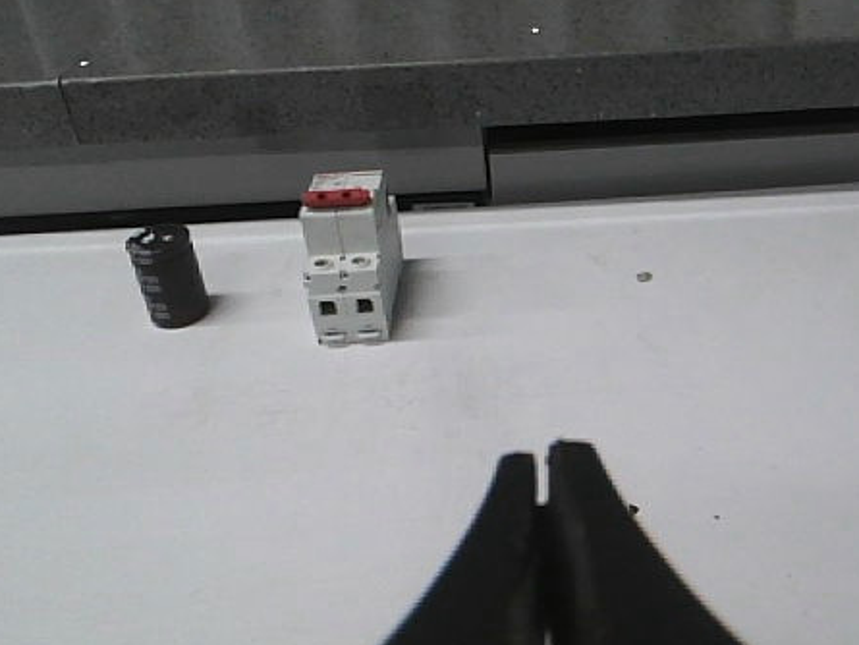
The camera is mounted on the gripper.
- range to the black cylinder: 46.4 centimetres
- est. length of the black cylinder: 5.1 centimetres
